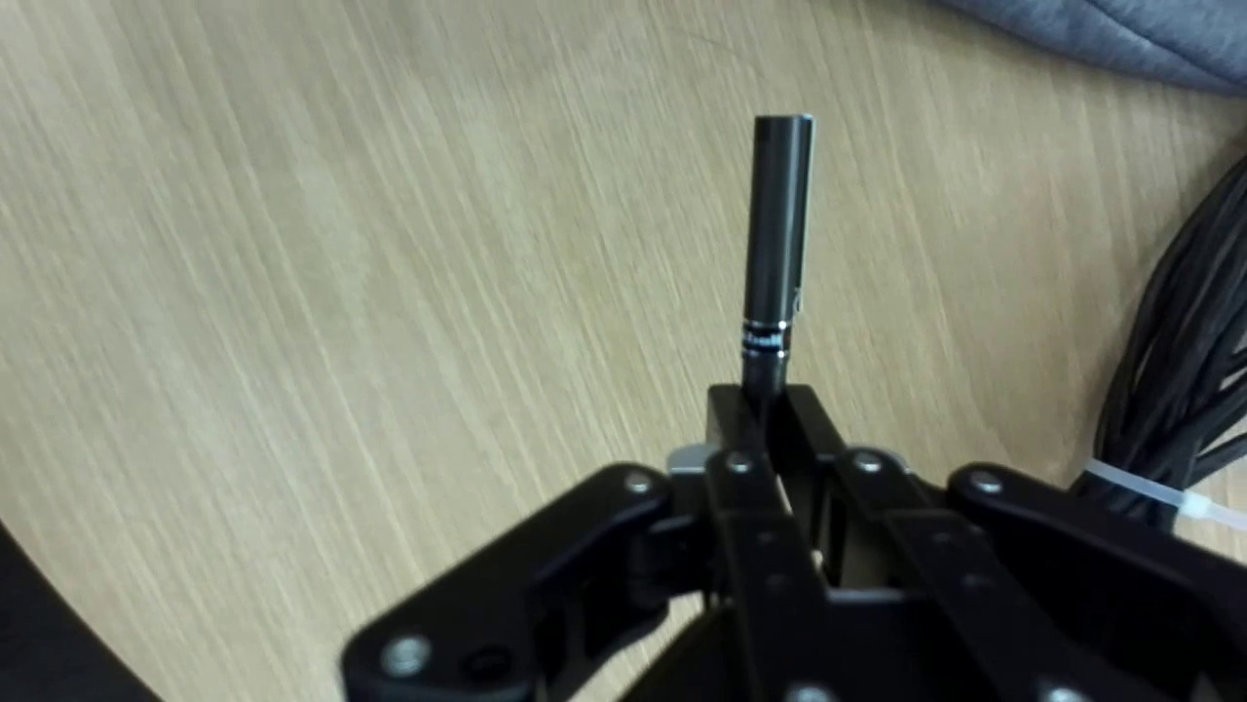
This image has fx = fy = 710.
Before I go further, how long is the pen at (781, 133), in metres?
The span of the pen at (781, 133) along its longest direction is 0.063 m.
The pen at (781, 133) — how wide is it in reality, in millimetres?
The pen at (781, 133) is approximately 12 mm in width.
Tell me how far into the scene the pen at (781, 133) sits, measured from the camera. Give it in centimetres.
Along the camera's viewing axis, the pen at (781, 133) is 14.3 cm out.
